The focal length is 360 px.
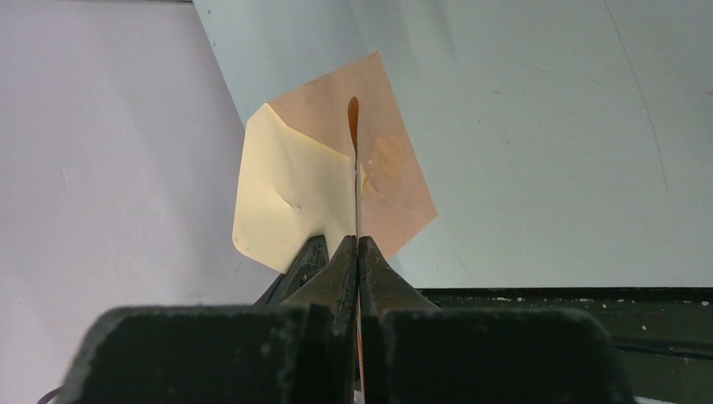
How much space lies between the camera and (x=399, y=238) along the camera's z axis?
0.314 metres

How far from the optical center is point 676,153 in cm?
31.6

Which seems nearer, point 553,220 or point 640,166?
point 640,166

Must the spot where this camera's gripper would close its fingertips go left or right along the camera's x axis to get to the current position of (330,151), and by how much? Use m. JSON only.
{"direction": "left", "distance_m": 0.021}

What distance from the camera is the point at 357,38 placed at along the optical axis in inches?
20.03

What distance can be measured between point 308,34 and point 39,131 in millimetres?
483

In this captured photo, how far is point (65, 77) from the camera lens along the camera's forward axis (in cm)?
63.9

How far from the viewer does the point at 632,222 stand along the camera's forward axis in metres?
0.356

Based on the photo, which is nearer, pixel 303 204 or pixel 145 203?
pixel 303 204

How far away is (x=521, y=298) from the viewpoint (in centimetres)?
46.8

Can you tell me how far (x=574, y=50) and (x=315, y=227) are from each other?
29.7 centimetres

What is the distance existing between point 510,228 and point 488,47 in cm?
21.4

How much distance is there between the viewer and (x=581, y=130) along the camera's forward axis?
359 millimetres

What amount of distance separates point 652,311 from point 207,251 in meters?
0.727

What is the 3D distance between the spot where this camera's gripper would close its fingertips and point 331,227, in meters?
0.129

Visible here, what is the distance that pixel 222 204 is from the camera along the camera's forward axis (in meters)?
0.788

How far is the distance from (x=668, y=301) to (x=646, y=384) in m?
0.107

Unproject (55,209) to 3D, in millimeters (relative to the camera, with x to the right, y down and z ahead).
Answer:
(-508, 10, 600)

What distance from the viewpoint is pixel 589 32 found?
32.9cm

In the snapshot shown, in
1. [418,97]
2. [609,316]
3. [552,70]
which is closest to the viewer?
[552,70]

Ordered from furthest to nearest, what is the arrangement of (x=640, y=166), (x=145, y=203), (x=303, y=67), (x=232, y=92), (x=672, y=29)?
1. (x=232, y=92)
2. (x=145, y=203)
3. (x=303, y=67)
4. (x=640, y=166)
5. (x=672, y=29)

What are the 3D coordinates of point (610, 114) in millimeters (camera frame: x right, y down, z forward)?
(238, -84, 339)

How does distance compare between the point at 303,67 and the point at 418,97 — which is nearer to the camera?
the point at 418,97

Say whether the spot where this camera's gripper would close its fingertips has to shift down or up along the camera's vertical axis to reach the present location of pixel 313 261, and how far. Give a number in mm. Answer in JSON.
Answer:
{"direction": "down", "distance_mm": 26}

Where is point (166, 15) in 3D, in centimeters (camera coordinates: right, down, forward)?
(-41.6, -40.6, 77.4)

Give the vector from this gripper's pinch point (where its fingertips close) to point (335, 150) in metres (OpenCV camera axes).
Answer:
(-0.017, -0.056, 0.115)

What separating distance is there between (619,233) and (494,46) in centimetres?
23.5
